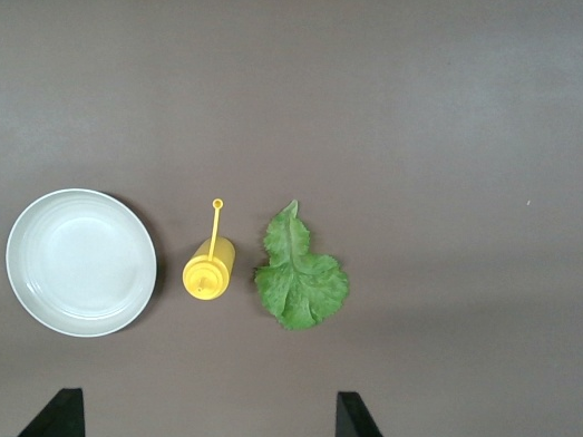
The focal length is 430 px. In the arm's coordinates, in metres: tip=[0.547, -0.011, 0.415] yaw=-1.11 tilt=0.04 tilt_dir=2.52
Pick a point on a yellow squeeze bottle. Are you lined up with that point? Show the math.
Yellow squeeze bottle: at (210, 271)
Spot straight below the gripper: (241, 247)
Error right in the image: about -0.027 m
Error up in the image: about -0.002 m
Image right, in the arm's axes = (cos(yaw), sin(yaw)) = (cos(-1.11), sin(-1.11)) = (0.445, -0.896)
Image up, in the arm's axes = (-sin(yaw), cos(yaw)) = (0.896, 0.445)
Move = error right * image right + error up * image up = -0.027 * (0.445, -0.896) + (-0.002) * (0.896, 0.445) = (-0.014, 0.023) m
Goal = tip + move = (0.547, -0.011) + (-0.014, 0.023) = (0.533, 0.012) m
Distance to move = sqrt((-0.014)^2 + 0.023^2) = 0.027 m
Lined up (within 0.02 m)? 0.027 >= 0.02, so no
